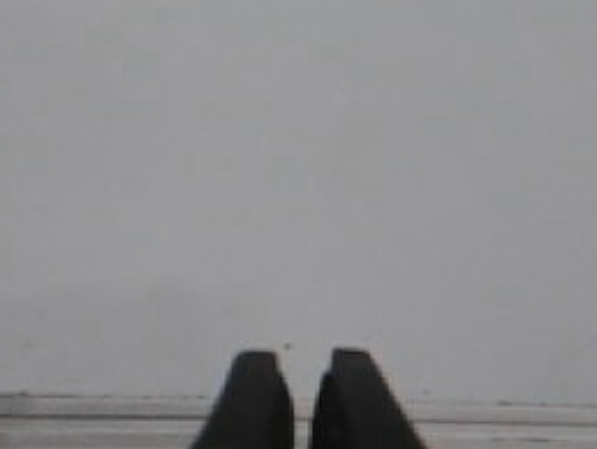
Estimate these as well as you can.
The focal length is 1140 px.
- Need the closer of the point at 389,408 and the point at 10,105 to the camera.
- The point at 389,408.
- Find the depth of the point at 394,8. Report lengths in mm.
- 196 mm.
- How far back from the lens is the point at 70,142? Report lengths in mm.
- 187 mm.
- Find the depth of the point at 517,230. Report lengths in mm.
- 198 mm.
- please estimate depth for the point at 304,329
Report lengths in mm.
- 190 mm.
